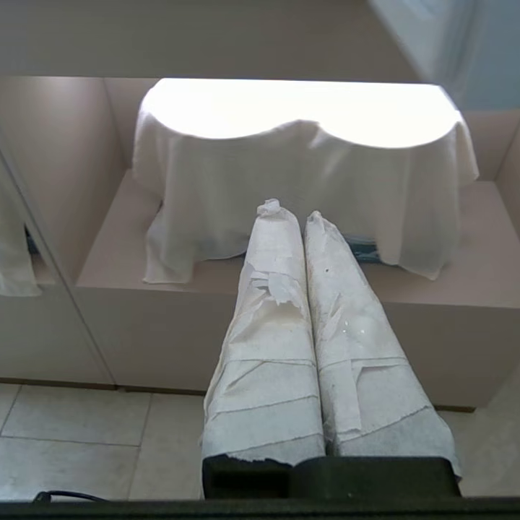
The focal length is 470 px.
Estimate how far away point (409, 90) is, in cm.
75.6
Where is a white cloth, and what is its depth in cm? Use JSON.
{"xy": [349, 149], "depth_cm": 68.7}
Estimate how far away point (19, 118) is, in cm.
64.4
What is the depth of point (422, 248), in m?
0.793
